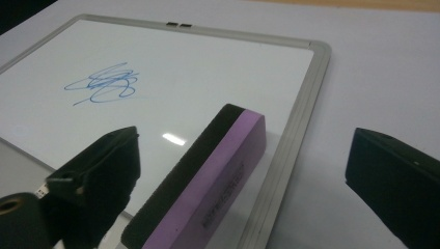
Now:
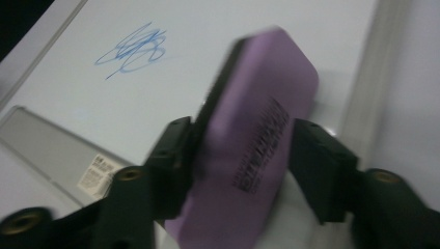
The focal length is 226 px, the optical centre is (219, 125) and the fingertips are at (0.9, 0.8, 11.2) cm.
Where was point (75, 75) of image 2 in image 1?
[39, 95]
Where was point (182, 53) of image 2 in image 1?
[151, 95]
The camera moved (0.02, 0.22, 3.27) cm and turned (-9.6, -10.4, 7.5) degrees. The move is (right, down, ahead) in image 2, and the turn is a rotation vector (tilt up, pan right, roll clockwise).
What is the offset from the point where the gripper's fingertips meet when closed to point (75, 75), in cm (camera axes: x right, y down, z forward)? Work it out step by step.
Same point in image 1: (39, 95)
Lens distortion: small
Corrected for the turn = (39, 95) rotated by (9.6, 10.4, -7.5) degrees = (90, 81)
Disparity in x = 90 - 75 = 15 px
Pixels from centre = 90 - 219 = -129 px
Depth = (focal length * move right - pixels from centre * move ahead) / disparity = (226 * 0.02 - (-129) * 3.27) / 15 = (4.52 - (-421.83)) / 15 = 426.35 / 15 = 28.4 cm
Right of the camera ≈ -18.2 cm
Down from the camera ≈ -6.4 cm
From the fingertips = (right, down, depth) - fingertips = (-18.2, -6.4, 28.4) - (0.9, 0.8, 11.2) = (-19.1, -7.2, 17.2) cm
Between the fingers? no
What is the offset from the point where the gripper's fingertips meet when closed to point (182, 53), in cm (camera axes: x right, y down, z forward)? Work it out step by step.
Same point in image 1: (151, 95)
Lens distortion: small
Corrected for the turn = (151, 95) rotated by (9.6, 10.4, -7.5) degrees = (187, 64)
Disparity in y = 64 - 53 = 11 px
Pixels from centre = 64 - 125 = -61 px
Depth = (focal length * move down - pixels from centre * move ahead) / disparity = (226 * 0.22 - (-61) * 3.27) / 11 = (49.72 - (-199.47)) / 11 = 249.19 / 11 = 22.7 cm
Right of the camera = (x - centre x) * depth / focal length = (182 - 219) * 22.7 / 226 = -3.7 cm
Down from the camera = (y - centre y) * depth / focal length = (53 - 125) * 22.7 / 226 = -7.2 cm
From the fingertips = (right, down, depth) - fingertips = (-3.7, -7.2, 22.7) - (0.9, 0.8, 11.2) = (-4.6, -8.0, 11.5) cm
Between the fingers? no
